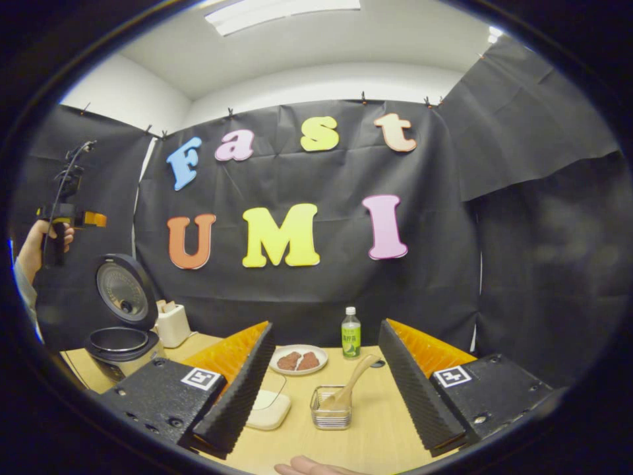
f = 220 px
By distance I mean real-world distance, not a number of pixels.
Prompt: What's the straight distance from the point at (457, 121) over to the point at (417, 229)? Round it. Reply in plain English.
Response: The actual distance between the point at (457, 121) and the point at (417, 229) is close to 0.72 m.

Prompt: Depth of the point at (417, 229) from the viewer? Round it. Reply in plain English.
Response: The distance between the lens and the point at (417, 229) is 0.85 m.

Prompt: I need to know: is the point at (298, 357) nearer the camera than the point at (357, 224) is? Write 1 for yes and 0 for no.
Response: 1

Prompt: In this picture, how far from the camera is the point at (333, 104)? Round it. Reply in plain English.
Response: Along the camera's viewing axis, the point at (333, 104) is 1.00 m out.

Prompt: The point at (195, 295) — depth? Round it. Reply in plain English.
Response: The depth of the point at (195, 295) is 0.90 m.

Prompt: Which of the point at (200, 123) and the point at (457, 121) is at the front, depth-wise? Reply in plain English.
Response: For the point at (200, 123) versus the point at (457, 121), closer to the camera is the point at (457, 121).

